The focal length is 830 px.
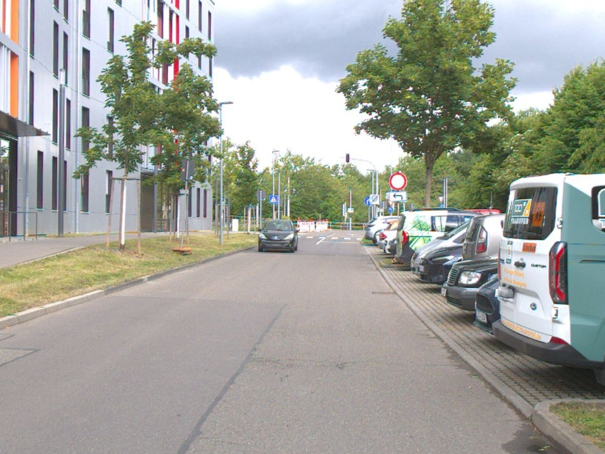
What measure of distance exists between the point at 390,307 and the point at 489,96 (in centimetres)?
1516

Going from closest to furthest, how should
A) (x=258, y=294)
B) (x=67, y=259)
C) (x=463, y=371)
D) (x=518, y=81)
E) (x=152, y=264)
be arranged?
1. (x=463, y=371)
2. (x=258, y=294)
3. (x=67, y=259)
4. (x=152, y=264)
5. (x=518, y=81)

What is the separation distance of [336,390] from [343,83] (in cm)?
2077

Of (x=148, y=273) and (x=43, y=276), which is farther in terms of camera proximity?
(x=148, y=273)

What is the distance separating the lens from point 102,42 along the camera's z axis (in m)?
43.5

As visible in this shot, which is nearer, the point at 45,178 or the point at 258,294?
the point at 258,294

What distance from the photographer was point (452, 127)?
27.4 m

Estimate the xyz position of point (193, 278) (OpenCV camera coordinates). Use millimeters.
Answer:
(-2711, 1226, 20593)

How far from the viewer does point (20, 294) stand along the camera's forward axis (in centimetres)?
1339

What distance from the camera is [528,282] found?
7731 millimetres

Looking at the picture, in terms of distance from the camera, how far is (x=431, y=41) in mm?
26606

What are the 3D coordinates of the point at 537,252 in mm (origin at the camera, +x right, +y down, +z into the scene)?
(2164, 222, 7579)

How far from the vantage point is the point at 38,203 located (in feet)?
111

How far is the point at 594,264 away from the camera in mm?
7127

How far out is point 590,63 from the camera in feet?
146

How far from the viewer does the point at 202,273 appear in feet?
73.5

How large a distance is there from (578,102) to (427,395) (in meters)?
31.2

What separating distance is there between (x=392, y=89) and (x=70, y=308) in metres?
17.1

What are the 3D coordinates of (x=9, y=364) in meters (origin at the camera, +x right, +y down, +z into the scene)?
(-2.95, 1.32, 8.36)

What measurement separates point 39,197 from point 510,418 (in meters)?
29.9

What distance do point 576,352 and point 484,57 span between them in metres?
22.7

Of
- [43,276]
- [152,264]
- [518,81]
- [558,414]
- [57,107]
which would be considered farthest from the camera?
[57,107]

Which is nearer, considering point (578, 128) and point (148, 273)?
point (148, 273)
